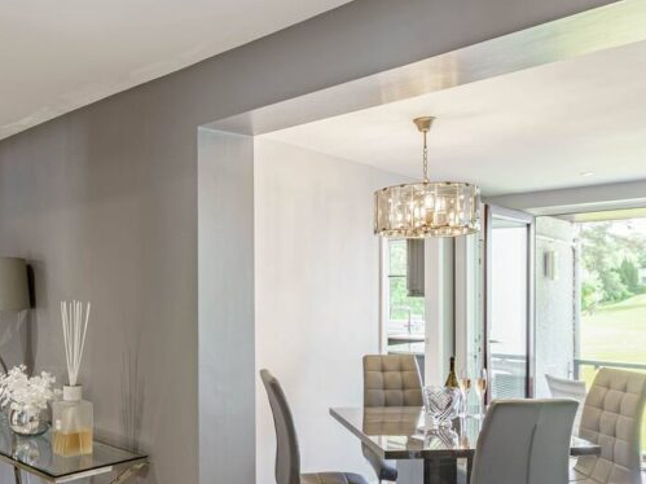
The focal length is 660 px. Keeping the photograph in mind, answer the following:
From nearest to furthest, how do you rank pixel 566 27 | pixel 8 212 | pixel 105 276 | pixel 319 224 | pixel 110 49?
pixel 566 27 → pixel 110 49 → pixel 105 276 → pixel 8 212 → pixel 319 224

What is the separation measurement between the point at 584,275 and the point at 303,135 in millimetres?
5048

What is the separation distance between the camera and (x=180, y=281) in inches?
98.0

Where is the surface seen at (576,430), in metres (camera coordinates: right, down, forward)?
(1.34, 1.03, 3.69)

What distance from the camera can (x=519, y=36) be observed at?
5.85 feet

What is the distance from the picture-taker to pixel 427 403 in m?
3.29

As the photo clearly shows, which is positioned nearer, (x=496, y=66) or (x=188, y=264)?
(x=496, y=66)

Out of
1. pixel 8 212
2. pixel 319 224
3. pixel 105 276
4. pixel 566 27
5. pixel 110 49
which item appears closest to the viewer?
pixel 566 27

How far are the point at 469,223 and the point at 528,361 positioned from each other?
2618 millimetres

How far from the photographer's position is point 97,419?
280cm

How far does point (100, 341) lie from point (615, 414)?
2.53 metres

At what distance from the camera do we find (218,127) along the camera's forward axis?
2.51m

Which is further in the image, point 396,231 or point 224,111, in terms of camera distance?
point 396,231

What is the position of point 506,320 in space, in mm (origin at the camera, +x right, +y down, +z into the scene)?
(1450, 655, 5560)

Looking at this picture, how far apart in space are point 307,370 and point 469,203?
4.50 ft

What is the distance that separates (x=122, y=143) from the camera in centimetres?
280

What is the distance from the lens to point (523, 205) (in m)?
6.17

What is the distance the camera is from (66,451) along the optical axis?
2485 mm

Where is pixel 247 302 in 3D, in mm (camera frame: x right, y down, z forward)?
(-309, 245, 2626)

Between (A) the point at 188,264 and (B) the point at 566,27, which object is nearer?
(B) the point at 566,27

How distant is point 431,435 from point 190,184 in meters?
1.60

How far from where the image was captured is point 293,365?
13.0ft

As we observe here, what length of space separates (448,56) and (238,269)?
1.13m
